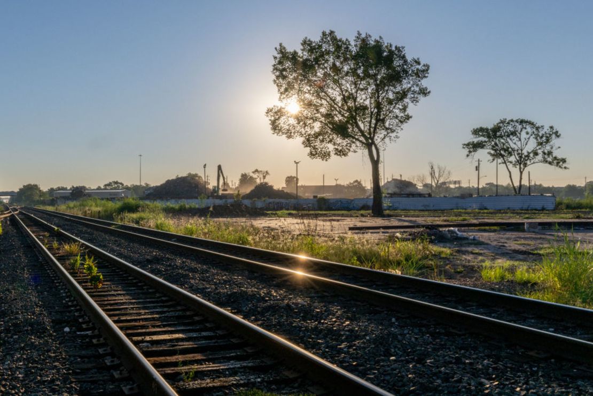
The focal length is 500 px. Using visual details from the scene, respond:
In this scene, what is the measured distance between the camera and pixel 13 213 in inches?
2205

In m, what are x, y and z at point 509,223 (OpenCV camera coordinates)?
(9.52, 1.13, 22.39)

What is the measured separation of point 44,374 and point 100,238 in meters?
16.5

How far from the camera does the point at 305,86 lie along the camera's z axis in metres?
38.2

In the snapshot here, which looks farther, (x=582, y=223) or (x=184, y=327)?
(x=582, y=223)

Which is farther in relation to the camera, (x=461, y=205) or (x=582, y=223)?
(x=461, y=205)

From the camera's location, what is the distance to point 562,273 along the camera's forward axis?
25.7 feet

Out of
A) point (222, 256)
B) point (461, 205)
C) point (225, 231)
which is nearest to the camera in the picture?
point (222, 256)

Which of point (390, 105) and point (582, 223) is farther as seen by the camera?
point (390, 105)

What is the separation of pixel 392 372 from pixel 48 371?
299 centimetres

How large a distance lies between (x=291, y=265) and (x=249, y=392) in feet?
23.8

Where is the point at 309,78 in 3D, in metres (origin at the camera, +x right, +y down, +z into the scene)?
(0.95, -8.97, 37.88)

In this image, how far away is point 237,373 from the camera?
4219 millimetres

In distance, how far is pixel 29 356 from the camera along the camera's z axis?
4848mm

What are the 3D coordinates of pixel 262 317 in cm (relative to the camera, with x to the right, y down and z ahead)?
(-42, 149, 628)

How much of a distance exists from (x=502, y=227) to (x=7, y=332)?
20.3 meters

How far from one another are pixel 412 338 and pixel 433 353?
0.49m

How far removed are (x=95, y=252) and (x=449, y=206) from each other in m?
45.9

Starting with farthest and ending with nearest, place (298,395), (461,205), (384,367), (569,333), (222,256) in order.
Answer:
(461,205), (222,256), (569,333), (384,367), (298,395)

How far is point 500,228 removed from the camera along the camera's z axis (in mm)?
21703

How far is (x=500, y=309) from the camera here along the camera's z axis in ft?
21.1

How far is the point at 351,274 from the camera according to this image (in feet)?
30.9

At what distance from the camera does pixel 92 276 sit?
850cm
